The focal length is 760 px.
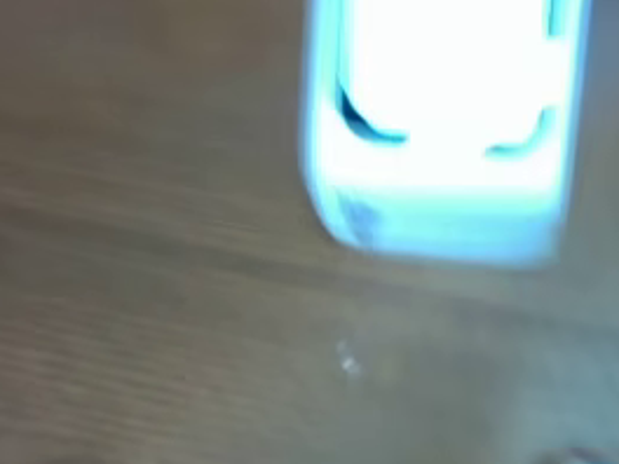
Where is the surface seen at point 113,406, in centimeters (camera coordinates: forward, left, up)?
(32.6, 7.6, -7.1)

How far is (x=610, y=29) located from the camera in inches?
12.76

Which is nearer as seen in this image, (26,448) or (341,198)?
(341,198)

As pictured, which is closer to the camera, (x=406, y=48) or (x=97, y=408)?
(x=406, y=48)

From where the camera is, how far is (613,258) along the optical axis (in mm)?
297

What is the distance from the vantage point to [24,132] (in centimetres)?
36.9

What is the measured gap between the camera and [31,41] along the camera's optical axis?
0.38 metres

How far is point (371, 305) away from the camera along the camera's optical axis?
31.4 centimetres

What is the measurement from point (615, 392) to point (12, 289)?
0.829 ft

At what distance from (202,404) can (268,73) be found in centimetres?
14.6

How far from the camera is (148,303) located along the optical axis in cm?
33.5

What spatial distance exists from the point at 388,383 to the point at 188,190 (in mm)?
120

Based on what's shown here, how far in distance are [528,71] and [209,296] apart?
6.30 inches

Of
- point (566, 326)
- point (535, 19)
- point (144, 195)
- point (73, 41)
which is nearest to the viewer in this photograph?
point (535, 19)

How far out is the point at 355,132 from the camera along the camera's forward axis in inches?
10.59

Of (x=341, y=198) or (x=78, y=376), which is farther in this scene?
(x=78, y=376)

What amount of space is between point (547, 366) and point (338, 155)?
0.387ft

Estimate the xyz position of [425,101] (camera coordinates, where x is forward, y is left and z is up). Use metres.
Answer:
(0.262, -0.041, 0.045)

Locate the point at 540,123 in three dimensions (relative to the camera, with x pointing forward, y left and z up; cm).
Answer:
(25.4, -8.0, 3.8)

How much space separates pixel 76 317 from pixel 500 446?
0.18m

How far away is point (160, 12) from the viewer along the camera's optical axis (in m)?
0.37

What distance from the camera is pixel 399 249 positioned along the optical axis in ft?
1.04

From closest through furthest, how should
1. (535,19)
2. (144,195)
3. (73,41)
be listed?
1. (535,19)
2. (144,195)
3. (73,41)
